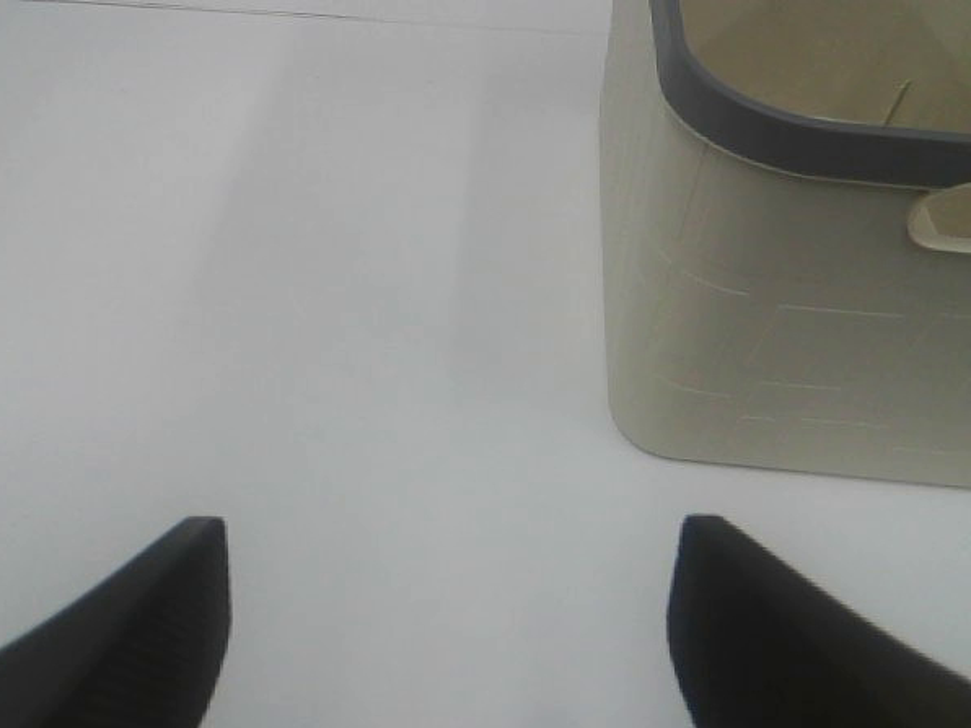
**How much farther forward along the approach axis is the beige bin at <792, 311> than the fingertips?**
Close to 19.0 centimetres.

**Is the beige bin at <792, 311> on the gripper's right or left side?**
That's right.

